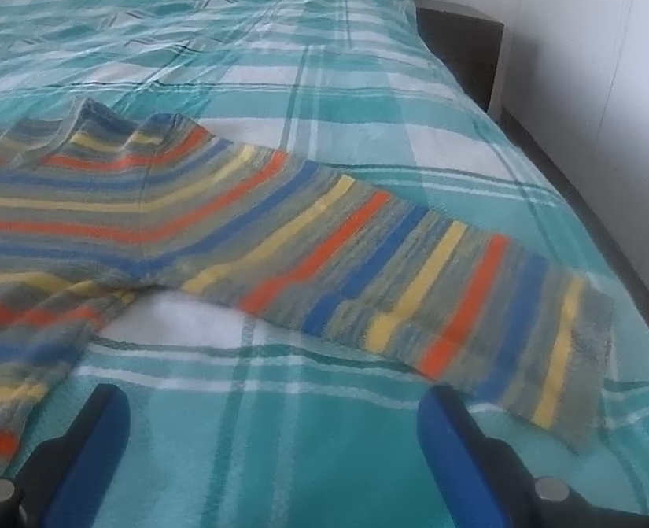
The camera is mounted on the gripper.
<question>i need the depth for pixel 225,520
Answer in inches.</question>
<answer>5.5 inches</answer>
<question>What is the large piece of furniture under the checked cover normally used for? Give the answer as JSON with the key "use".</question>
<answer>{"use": "sleeping"}</answer>
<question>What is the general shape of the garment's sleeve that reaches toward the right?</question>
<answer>Long and tube-like, lying flat</answer>
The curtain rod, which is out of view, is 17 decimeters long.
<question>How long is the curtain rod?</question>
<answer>The curtain rod is 17 decimeters long.</answer>
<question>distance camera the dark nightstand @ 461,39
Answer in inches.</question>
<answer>53.2 inches</answer>
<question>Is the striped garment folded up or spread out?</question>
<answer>Spread out</answer>
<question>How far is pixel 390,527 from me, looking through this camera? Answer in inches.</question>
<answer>5.7 inches</answer>
